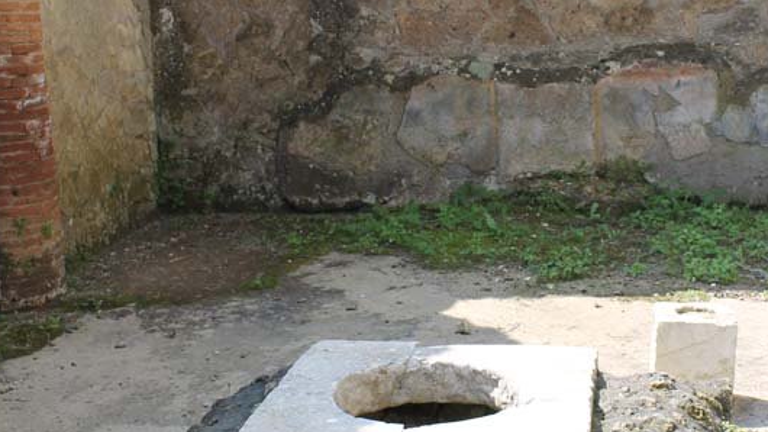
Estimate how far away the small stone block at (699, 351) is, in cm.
442.6
